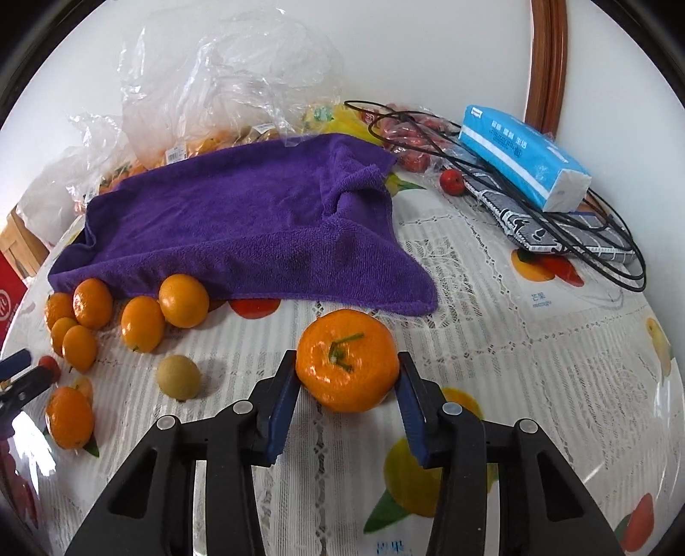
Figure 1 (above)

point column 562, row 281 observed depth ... 15.5 cm.
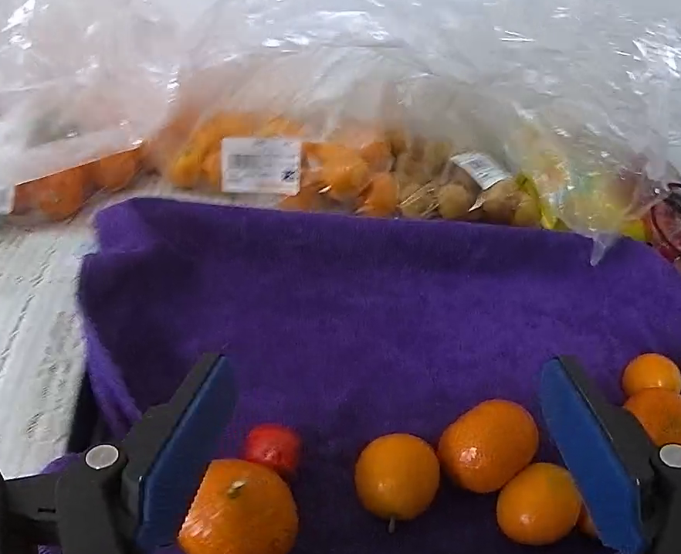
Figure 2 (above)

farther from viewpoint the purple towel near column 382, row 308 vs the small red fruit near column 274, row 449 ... The purple towel.
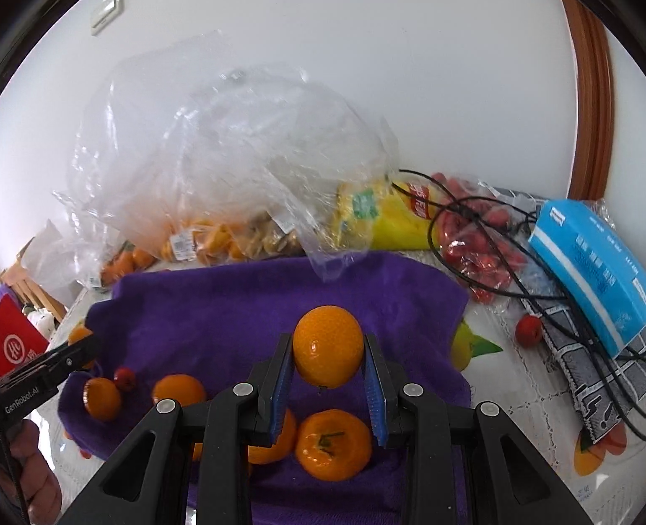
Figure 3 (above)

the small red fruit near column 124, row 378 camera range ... 16.7 cm.
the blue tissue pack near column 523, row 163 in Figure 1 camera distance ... 19.8 cm.
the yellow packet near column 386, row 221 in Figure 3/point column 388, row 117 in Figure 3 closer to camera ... The yellow packet near column 386, row 221 in Figure 3.
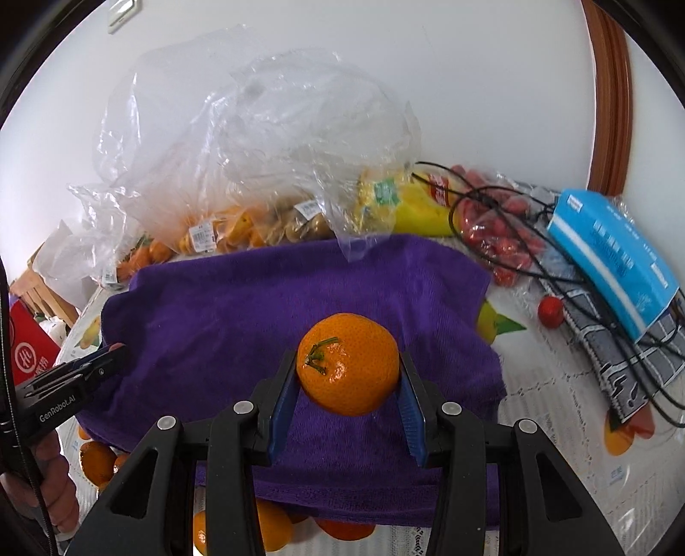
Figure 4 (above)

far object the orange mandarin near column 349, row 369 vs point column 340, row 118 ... Point column 340, row 118.
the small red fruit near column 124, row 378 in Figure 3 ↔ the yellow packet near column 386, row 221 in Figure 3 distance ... 30.4 cm.
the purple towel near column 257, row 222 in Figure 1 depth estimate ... 20.6 cm.
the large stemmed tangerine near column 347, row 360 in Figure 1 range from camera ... 9.1 cm.
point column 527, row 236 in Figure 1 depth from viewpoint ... 16.4 cm.
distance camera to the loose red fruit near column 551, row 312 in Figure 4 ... 16.7 cm.
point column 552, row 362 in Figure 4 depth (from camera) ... 14.8 cm.
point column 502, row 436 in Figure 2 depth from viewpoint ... 16.5 cm.
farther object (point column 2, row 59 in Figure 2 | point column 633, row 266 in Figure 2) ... Point column 633, row 266 in Figure 2.
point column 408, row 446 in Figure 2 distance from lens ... 16.8 cm.
